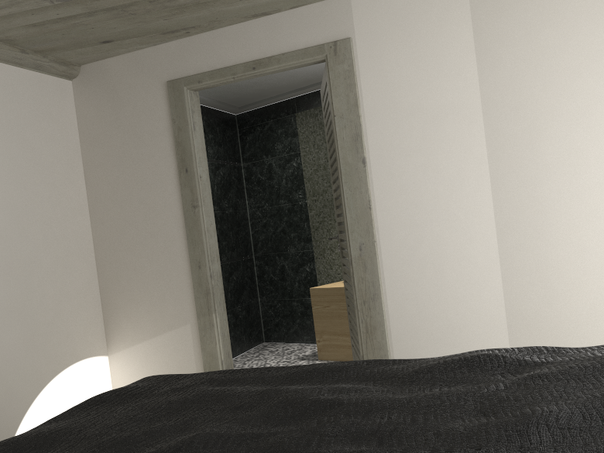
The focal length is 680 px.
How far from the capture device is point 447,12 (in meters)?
4.14

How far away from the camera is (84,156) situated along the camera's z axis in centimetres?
552

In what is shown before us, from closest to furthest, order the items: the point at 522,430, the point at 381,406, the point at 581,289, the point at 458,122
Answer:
the point at 522,430, the point at 381,406, the point at 581,289, the point at 458,122

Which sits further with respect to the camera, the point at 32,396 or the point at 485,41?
the point at 32,396

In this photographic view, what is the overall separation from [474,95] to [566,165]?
2.33ft

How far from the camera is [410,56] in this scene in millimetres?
4227

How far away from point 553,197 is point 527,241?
308mm

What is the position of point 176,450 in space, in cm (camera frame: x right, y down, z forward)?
(-32, 59, 181)

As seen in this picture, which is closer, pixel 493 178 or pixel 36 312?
pixel 493 178

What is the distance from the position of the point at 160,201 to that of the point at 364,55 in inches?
75.1

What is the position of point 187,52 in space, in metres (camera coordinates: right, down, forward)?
(-0.81, -1.25, 4.99)

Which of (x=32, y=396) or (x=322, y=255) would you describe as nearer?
(x=32, y=396)

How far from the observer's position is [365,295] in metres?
4.40

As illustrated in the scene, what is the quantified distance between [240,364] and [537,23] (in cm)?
467

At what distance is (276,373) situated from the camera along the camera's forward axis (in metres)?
2.69

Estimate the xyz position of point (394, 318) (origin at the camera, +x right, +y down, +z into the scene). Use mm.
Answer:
(597, 595, 4325)

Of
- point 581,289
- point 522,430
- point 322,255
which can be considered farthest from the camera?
point 322,255

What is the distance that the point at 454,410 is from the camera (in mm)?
1842

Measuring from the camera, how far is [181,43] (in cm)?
500

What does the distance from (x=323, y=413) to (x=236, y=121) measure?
6.72 metres

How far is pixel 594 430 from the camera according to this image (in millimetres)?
1532

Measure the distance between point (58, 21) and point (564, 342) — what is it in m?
3.68

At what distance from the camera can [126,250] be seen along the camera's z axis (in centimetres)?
537
